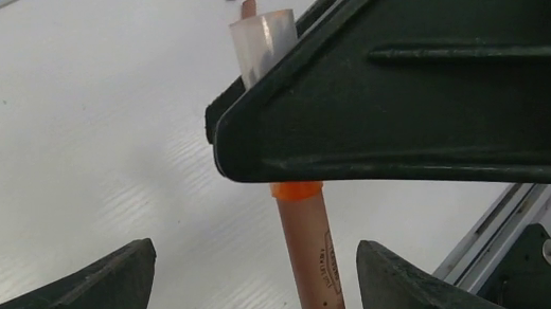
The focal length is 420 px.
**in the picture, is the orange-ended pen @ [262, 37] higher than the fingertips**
yes

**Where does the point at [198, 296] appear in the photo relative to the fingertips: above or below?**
below

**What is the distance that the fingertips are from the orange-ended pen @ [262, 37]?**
8.3cm

